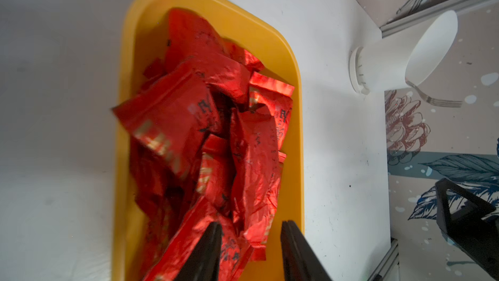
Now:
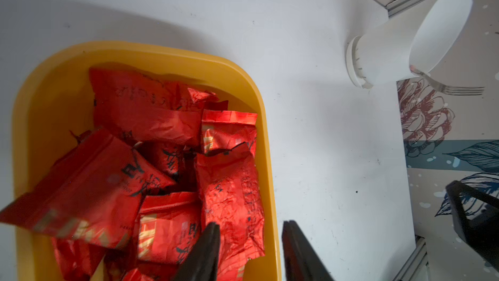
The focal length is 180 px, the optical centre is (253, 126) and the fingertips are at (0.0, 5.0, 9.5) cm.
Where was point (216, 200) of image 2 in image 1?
[255, 151]
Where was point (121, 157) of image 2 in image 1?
[199, 91]
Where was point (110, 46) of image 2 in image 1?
out of view
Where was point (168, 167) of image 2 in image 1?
[220, 118]
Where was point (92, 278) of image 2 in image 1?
[160, 200]
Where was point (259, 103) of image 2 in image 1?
[297, 77]
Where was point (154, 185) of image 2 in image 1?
[213, 129]
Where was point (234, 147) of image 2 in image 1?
[274, 113]
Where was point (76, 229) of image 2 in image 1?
[162, 145]
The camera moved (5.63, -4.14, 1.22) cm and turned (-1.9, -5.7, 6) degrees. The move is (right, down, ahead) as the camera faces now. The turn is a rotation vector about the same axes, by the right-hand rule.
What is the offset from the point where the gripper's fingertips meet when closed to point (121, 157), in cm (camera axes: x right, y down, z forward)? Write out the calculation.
In image 1: (199, 91)
Lens distortion: small
Corrected for the turn = (199, 91) rotated by (1.9, 5.7, -6) degrees = (214, 91)
Shift in x = 214 - 121 = 93 px
Pixels from centre = 214 - 253 = -39 px
Depth = (focal length × move right - pixels from centre × move ahead) / shift = (180 × 5.63 - (-39) × 1.22) / 93 = (1013.4 - (-47.58)) / 93 = 1060.98 / 93 = 11.4 cm
Right of the camera = (x - centre x) × depth / focal length = (121 - 253) × 11.4 / 180 = -8.4 cm
Down from the camera = (y - centre y) × depth / focal length = (157 - 126) × 11.4 / 180 = 2.0 cm
Offset = (right, down, depth) - fingertips = (-8.4, 2.0, 11.4) - (0.0, 5.0, 9.5) = (-8.4, -3.0, 1.9) cm
Between the fingers? no
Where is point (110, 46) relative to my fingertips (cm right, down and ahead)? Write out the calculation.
In image 1: out of view, so can't triangulate
Depth by eye ≈ 11.6 cm
Right of the camera ≈ -9.3 cm
Down from the camera ≈ -4.8 cm
Offset = (right, down, depth) - fingertips = (-9.3, -4.8, 11.6) - (0.0, 5.0, 9.5) = (-9.3, -9.8, 2.1) cm
Between the fingers? no
